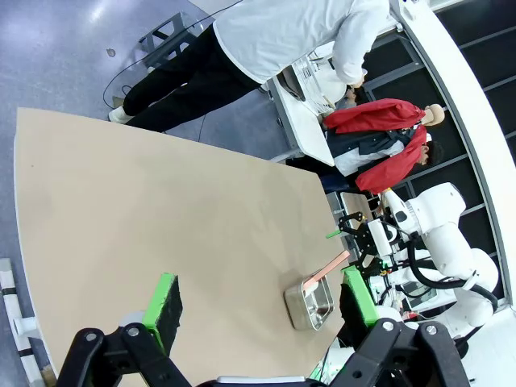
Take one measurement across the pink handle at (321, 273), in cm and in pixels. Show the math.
Physical size ≈ 13.8 cm
Opposite edges: (303, 288), (348, 252)
Size in the image = √((348 - 303)² + (288 - 252)²) = 58 px
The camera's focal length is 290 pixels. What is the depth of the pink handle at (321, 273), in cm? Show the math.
Distance = focal length · physical size / size in the image = 290 · 13.8 / 58 = 69.0 cm
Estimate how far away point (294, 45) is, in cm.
93.1
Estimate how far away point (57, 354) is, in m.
0.23
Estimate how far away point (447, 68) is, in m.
3.51
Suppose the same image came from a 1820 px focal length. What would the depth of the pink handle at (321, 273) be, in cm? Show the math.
Distance = focal length · physical size / size in the image = 1820 · 13.8 / 58 = 433.0 cm
